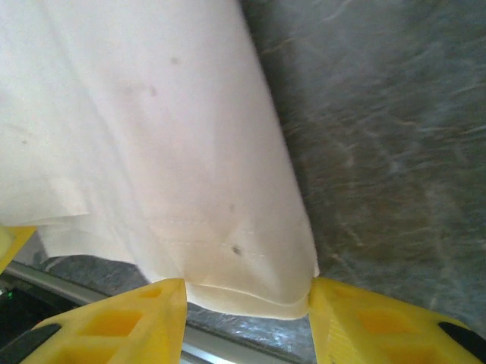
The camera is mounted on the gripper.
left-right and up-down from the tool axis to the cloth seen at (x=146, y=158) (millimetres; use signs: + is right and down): -31, -38
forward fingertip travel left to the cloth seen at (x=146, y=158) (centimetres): 1.7
